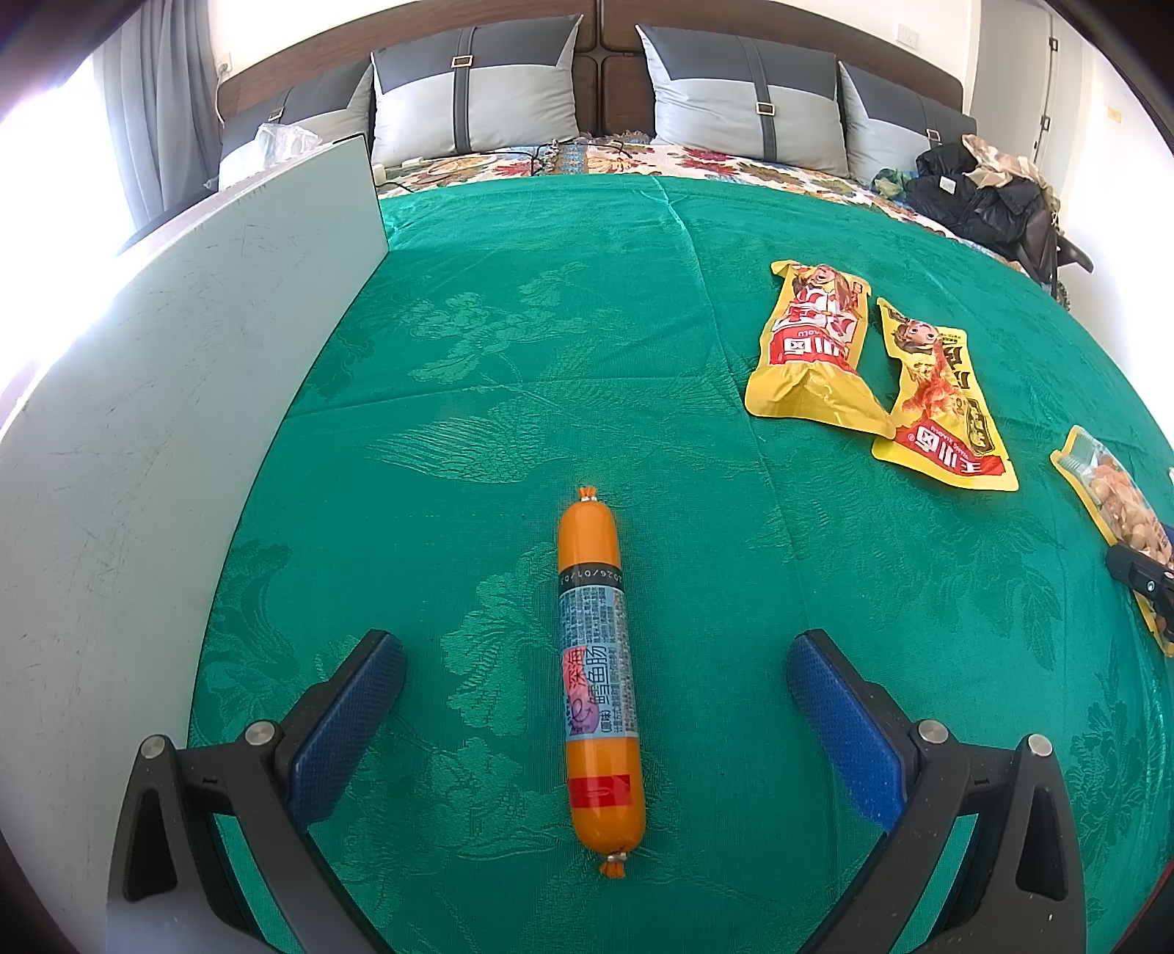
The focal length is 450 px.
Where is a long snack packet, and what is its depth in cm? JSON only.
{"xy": [813, 336], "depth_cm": 16.2}
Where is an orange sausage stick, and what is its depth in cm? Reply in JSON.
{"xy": [605, 783], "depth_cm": 8.2}
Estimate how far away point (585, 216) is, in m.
0.298
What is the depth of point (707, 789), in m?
0.091
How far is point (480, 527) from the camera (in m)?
0.136
